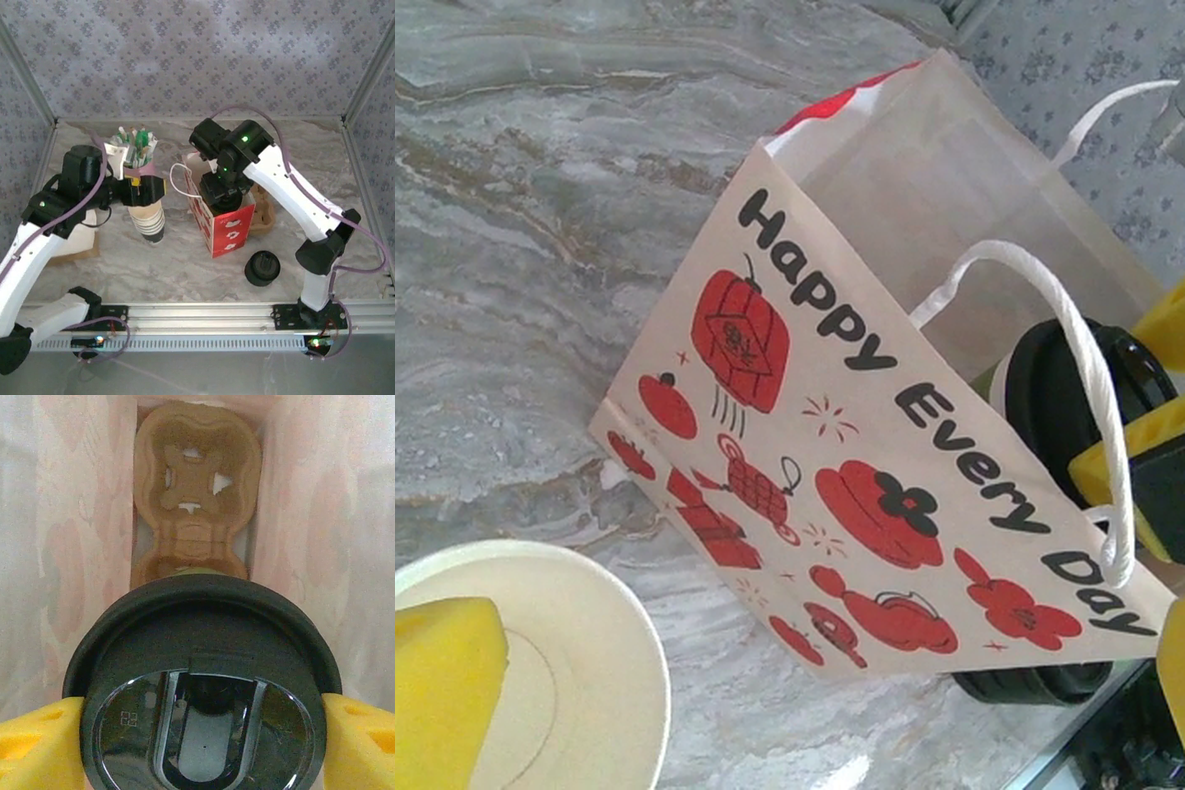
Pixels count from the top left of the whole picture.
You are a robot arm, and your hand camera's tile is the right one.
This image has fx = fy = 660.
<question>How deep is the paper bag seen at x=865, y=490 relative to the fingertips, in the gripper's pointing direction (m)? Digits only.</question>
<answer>0.14</answer>
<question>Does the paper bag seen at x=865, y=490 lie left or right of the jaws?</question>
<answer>right</answer>
